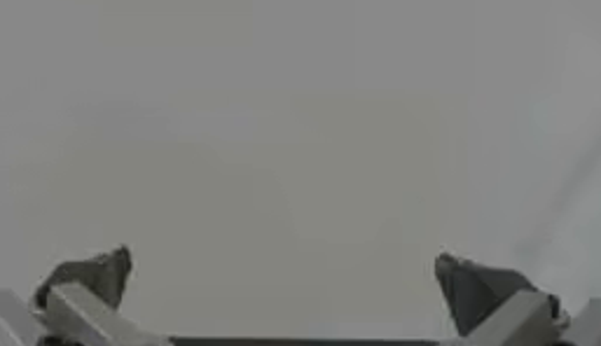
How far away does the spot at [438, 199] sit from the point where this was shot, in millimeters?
About 695 millimeters

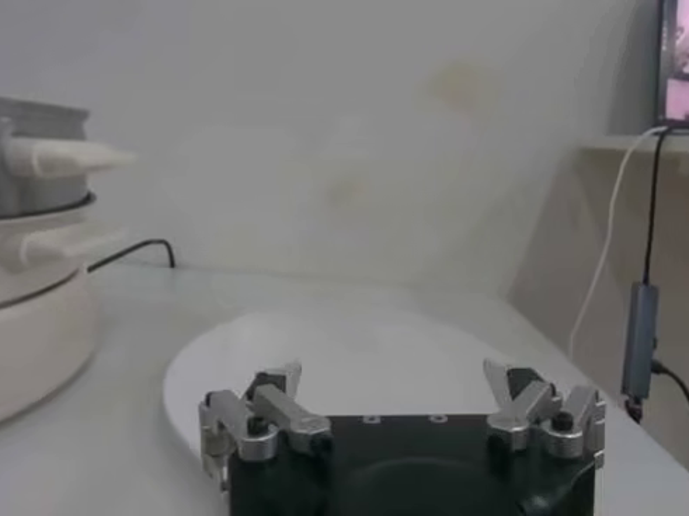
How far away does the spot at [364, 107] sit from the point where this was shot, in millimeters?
About 708 millimeters

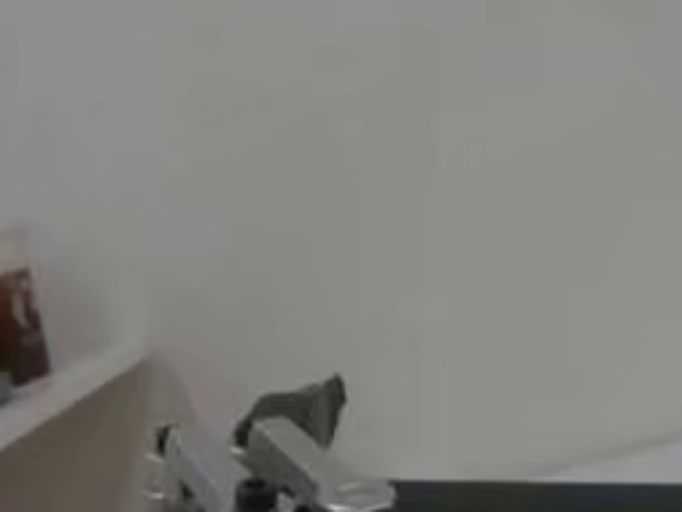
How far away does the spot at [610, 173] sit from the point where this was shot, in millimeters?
About 691 millimeters

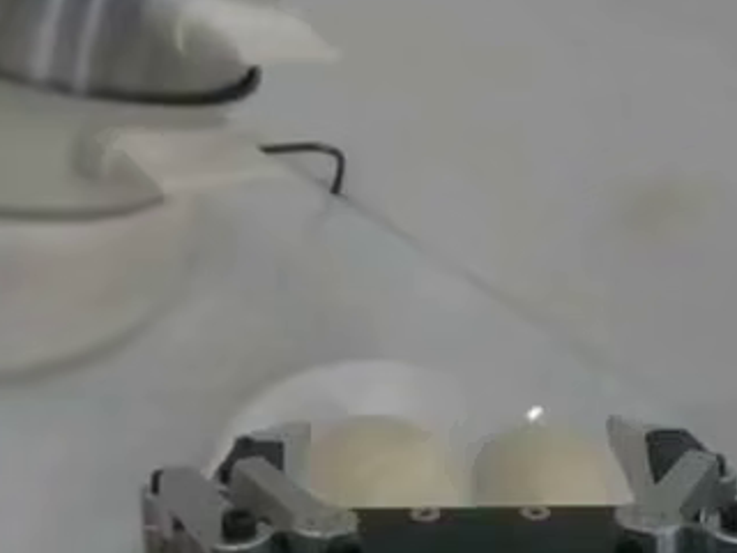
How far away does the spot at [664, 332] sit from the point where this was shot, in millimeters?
About 606 millimeters

